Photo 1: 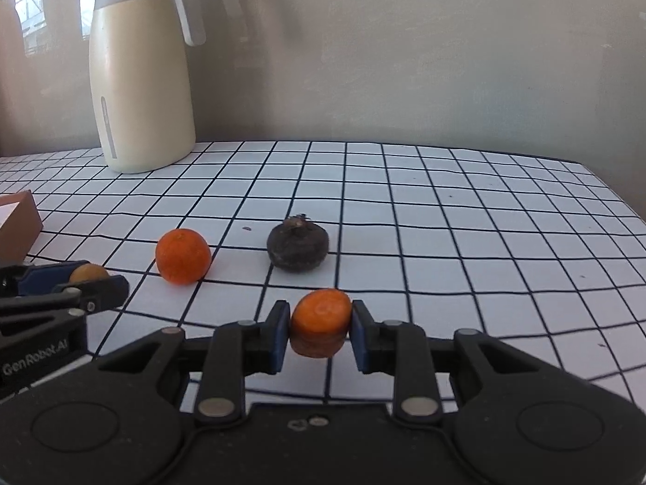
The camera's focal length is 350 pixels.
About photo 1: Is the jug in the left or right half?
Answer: left
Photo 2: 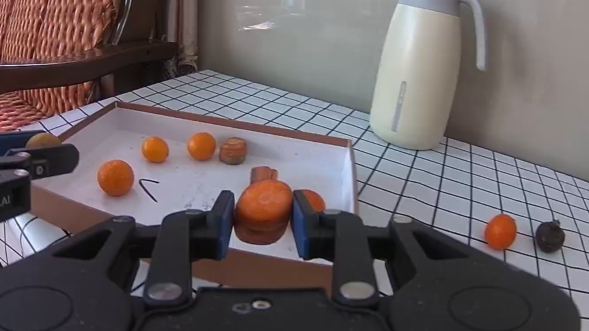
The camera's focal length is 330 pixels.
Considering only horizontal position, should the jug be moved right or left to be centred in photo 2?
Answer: left
